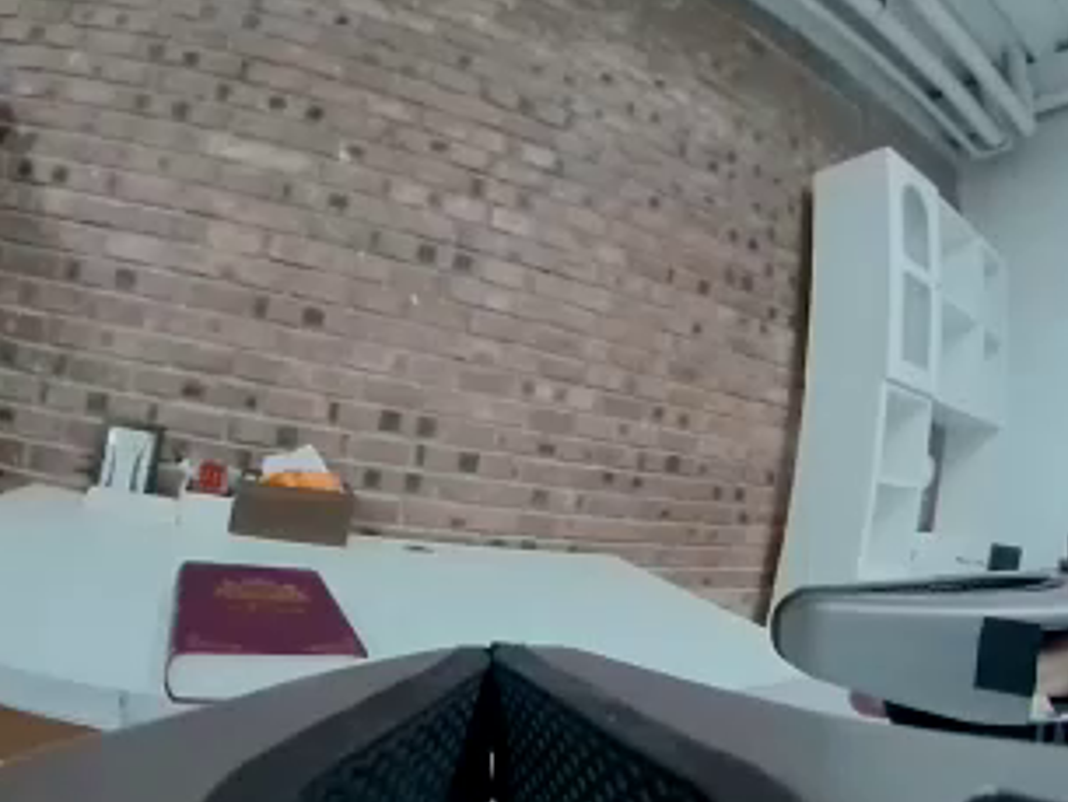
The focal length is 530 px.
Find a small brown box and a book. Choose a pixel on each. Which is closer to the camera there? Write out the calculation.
Small brown box: at (295, 516), depth ~ 84.7 cm
Book: at (250, 628), depth ~ 41.5 cm
Depths: 41.5 < 84.7
Closer: book
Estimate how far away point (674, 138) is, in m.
1.325
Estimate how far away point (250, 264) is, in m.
0.947
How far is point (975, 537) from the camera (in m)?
1.495
